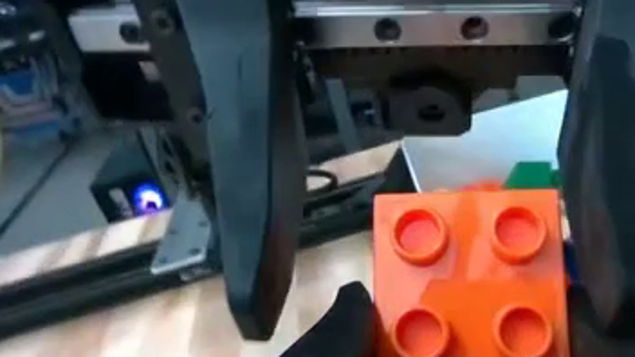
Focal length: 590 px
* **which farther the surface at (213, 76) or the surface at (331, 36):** The surface at (331, 36)
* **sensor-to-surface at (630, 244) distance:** 79 mm
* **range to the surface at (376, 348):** 88 mm
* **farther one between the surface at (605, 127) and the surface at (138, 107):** The surface at (138, 107)
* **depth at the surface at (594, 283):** 85 mm
